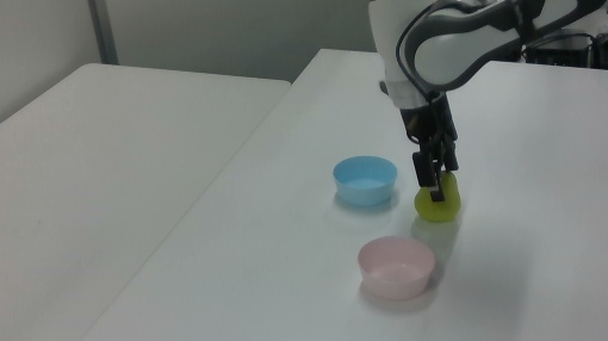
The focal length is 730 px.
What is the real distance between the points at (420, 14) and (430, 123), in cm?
16.9
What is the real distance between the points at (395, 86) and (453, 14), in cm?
17.1
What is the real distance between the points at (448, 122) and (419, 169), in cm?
8.7
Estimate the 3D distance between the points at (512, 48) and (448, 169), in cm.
35.6
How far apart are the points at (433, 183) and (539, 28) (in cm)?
31.0
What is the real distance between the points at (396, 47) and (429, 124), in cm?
13.8
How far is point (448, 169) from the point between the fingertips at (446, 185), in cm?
4.5
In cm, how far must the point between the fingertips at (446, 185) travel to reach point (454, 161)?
4.8
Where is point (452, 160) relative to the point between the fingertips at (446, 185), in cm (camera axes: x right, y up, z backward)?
1.4, 4.4, -1.7
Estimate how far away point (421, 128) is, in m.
1.131
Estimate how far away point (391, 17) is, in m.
1.034
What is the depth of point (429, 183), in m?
1.146
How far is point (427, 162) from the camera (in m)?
1.128
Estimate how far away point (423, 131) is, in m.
1.134
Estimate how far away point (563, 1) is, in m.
0.868
